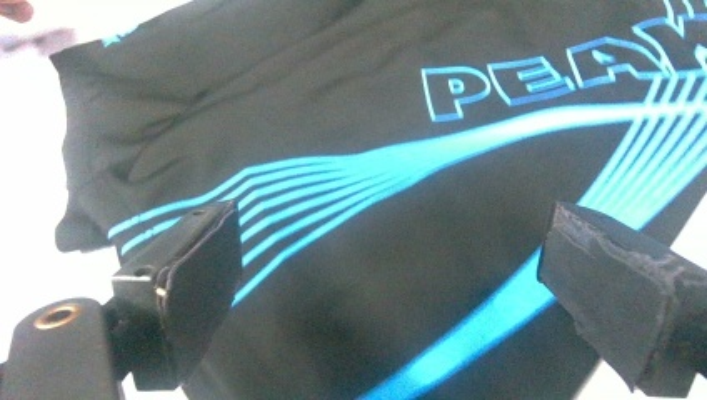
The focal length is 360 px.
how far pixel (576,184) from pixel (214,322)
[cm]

13.4 cm

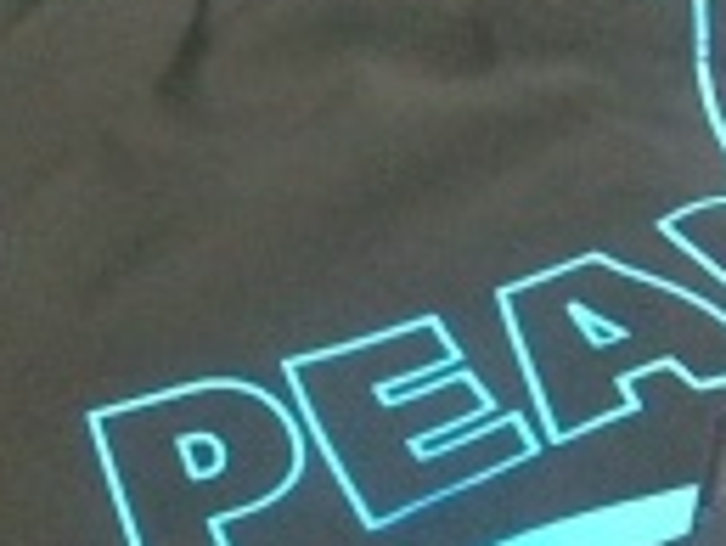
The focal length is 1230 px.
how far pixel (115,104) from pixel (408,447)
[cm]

10.5 cm

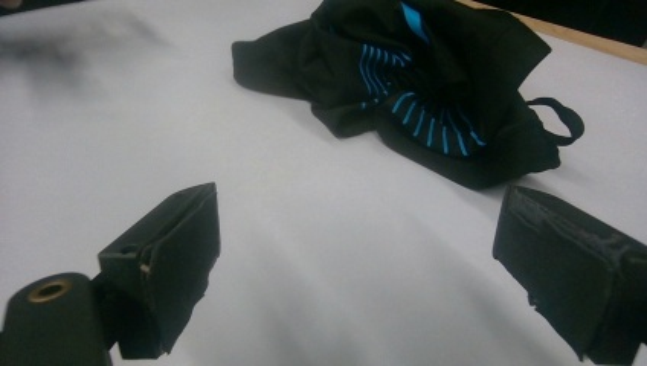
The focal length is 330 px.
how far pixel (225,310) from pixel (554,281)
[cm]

12.8 cm

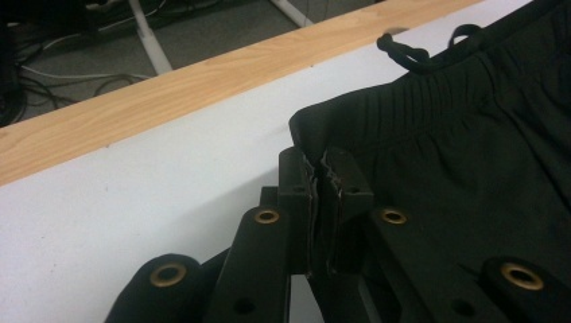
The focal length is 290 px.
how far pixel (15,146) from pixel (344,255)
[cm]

31.9 cm

